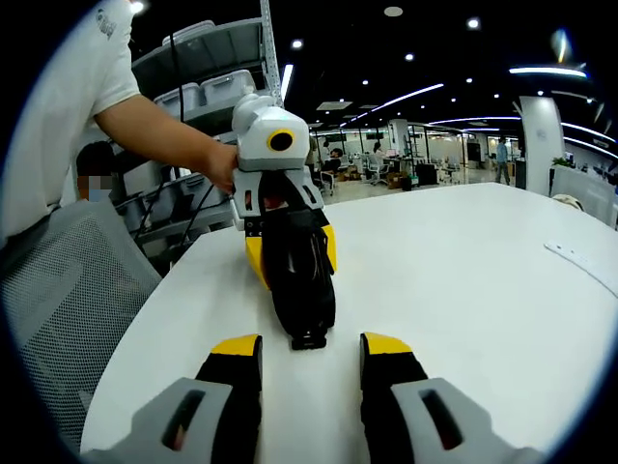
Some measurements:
Query: Let me know the depth of pixel [262, 402]. [centimetres]
Result: 9.1 cm
Query: Let me know the depth of the blade hook at [309, 339]. [centimetres]
Result: 12.9 cm
Query: Let me know the depth of pixel [364, 155]. [centimetres]
Result: 510.6 cm
Query: Let me know the depth of pixel [419, 254]. [centimetres]
Result: 22.4 cm
Query: Let me know the depth of pixel [194, 352]. [centimetres]
Result: 13.0 cm
